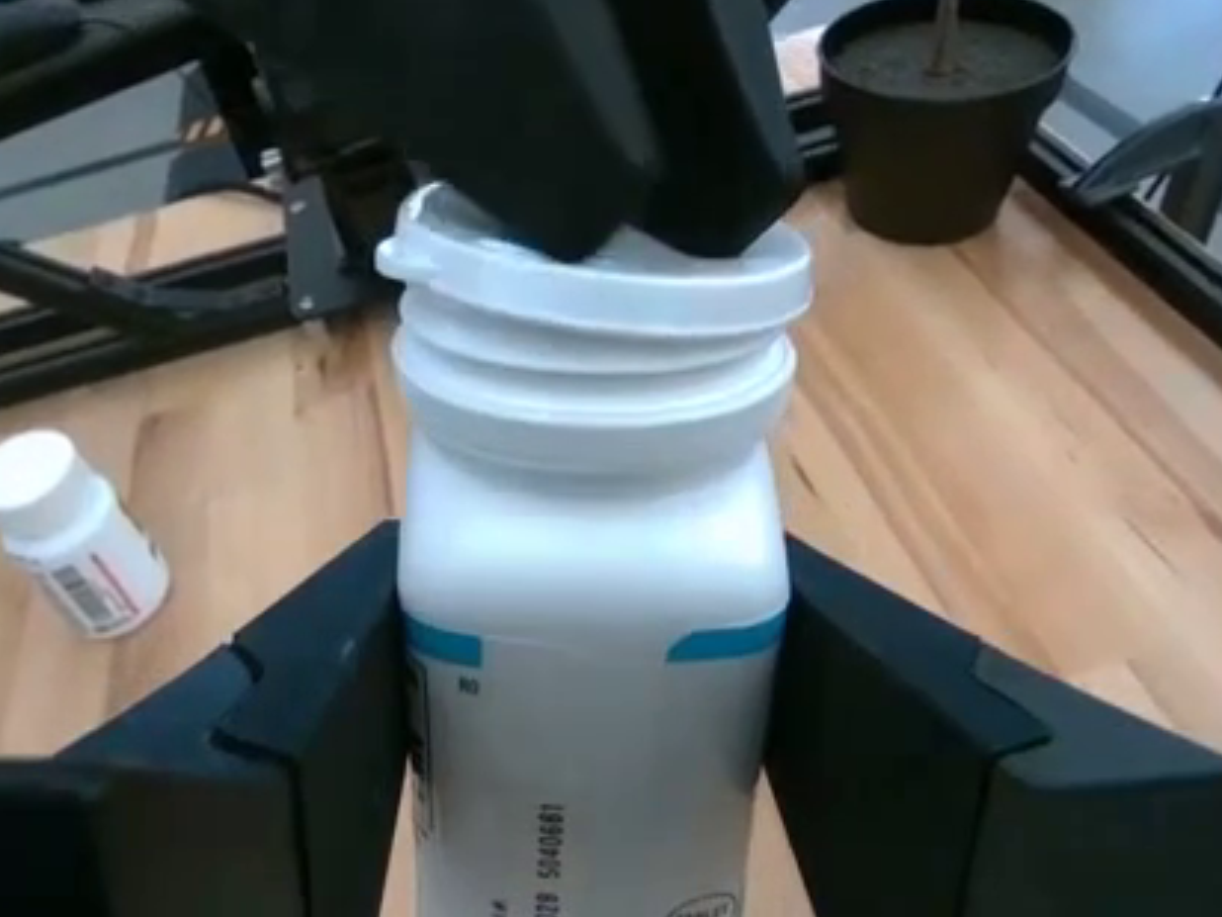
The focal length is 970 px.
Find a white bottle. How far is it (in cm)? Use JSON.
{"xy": [597, 372], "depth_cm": 7.6}
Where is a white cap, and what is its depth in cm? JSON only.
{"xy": [31, 485], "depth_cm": 38.5}
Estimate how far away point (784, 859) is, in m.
0.319
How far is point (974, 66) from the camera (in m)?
0.486
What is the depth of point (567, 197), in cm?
7.8
